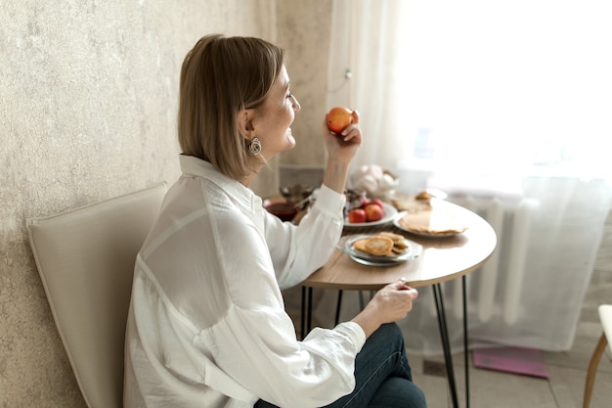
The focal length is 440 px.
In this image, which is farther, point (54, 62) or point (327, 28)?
point (327, 28)

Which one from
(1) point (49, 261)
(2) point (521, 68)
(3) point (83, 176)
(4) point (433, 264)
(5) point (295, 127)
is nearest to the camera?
(1) point (49, 261)

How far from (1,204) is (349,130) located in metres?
0.88

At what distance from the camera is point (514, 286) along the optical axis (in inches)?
73.7

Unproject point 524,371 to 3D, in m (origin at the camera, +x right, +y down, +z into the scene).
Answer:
(0.94, 0.72, 1.90)

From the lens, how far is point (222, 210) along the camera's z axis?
0.82 metres

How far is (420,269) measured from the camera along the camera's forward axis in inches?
45.7

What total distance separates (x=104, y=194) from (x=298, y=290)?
146 centimetres

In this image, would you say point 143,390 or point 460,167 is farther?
point 460,167

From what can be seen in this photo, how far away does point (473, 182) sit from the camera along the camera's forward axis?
6.16 feet

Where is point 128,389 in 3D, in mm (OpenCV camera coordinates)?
(-341, 357, 849)

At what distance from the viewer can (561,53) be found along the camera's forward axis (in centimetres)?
167

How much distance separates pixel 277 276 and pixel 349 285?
0.20 m

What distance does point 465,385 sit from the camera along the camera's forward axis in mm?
1692

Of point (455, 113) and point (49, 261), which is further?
point (455, 113)

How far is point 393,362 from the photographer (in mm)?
1142

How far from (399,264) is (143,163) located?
0.75 meters

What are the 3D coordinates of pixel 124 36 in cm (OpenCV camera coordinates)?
(-45, -41, 109)

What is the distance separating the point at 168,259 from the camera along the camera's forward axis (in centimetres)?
78

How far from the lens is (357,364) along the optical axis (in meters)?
1.06

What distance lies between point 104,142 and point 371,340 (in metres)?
0.81

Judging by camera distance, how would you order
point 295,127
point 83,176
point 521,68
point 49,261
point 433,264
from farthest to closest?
point 295,127, point 521,68, point 433,264, point 83,176, point 49,261

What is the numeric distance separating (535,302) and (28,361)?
73.7 inches
